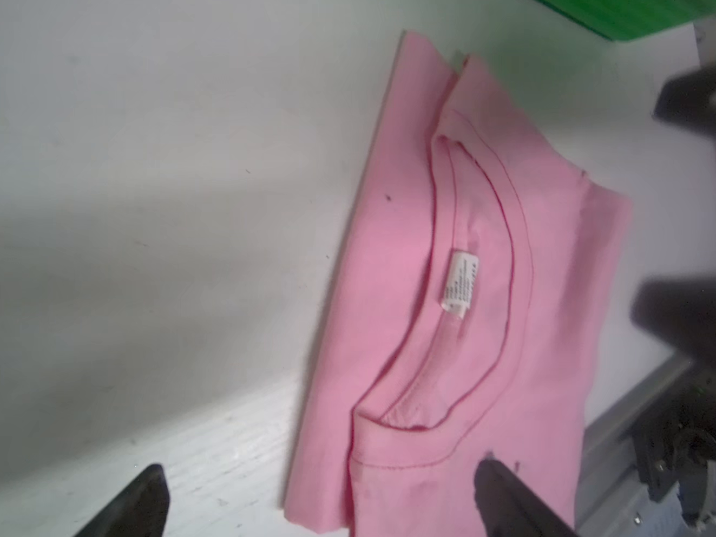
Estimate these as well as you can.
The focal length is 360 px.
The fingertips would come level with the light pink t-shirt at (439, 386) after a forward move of 4 in.
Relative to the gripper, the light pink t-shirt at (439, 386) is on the right.
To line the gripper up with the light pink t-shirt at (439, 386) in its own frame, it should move 2 in to the right and 2 in down.
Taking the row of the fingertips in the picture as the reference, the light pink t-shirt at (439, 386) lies above it.
